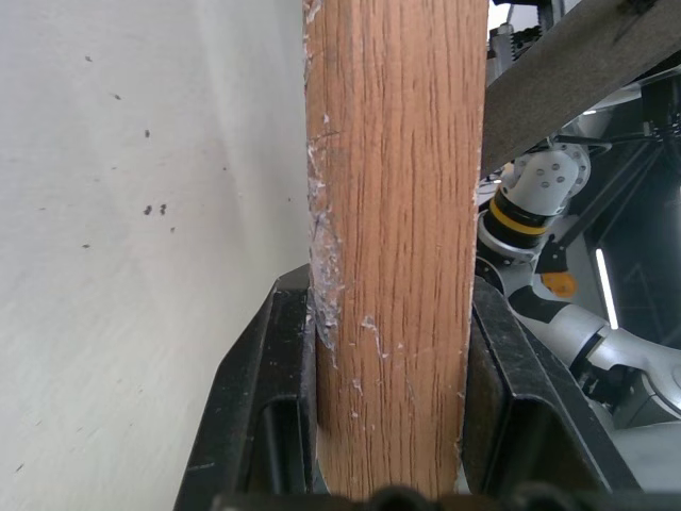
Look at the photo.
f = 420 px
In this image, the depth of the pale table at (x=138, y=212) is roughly 0.155 m.
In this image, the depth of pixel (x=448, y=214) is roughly 0.063 m.
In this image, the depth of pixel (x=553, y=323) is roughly 0.344 m.
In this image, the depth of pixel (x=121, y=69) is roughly 0.153 m.
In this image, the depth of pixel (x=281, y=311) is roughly 0.073 m.
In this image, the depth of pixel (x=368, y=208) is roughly 0.062 m.
